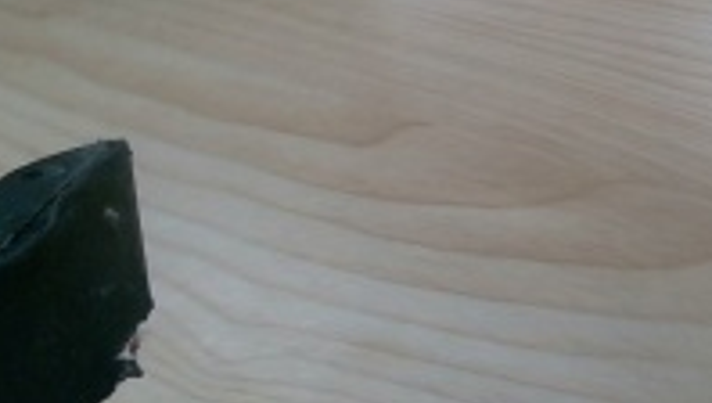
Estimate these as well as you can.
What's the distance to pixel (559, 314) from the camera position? 16.2 centimetres.
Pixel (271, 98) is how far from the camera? 21.8 centimetres.
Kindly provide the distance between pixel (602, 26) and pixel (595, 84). 2.3 centimetres.
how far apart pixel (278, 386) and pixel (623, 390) 6.9 centimetres.
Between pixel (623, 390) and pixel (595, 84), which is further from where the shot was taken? Pixel (595, 84).
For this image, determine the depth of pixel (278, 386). 16.6 centimetres.
